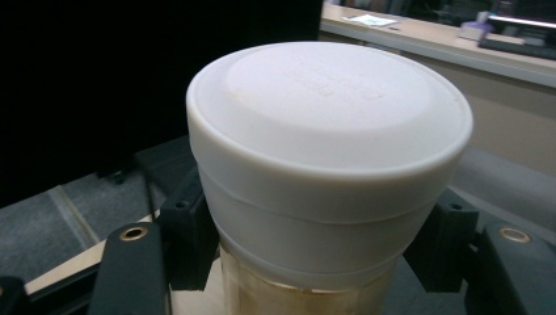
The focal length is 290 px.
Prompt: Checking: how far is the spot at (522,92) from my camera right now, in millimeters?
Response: 1159 mm

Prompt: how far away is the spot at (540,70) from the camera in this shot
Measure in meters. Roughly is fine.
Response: 1.09 m

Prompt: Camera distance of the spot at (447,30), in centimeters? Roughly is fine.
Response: 151 cm

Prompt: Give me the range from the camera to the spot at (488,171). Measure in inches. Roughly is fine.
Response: 70 in

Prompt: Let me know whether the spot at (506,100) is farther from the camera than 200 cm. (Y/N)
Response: N

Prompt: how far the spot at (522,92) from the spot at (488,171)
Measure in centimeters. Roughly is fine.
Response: 79 cm

